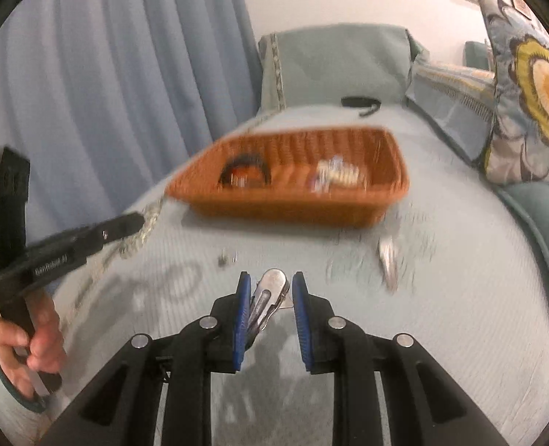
The distance between the camera and the blue curtain at (109, 79) comes out to 38 cm.
In camera coordinates, the spot at pixel (306, 86) has a depth of 97 cm.
Between the blue curtain at (109, 79) and the silver hair clip at (268, 297), the distance is 65 cm.
For the small metal clasp at (228, 259) versus the silver hair clip at (268, 297), closer to the camera is the silver hair clip.
